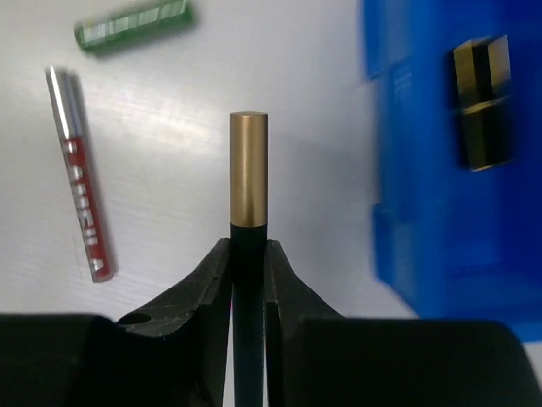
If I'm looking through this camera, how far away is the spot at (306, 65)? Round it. 24cm
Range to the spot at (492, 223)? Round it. 25cm
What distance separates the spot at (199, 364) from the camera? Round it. 7cm
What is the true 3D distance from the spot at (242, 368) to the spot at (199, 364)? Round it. 8cm
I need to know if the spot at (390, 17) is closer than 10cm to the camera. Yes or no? no
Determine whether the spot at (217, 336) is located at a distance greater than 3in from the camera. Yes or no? yes
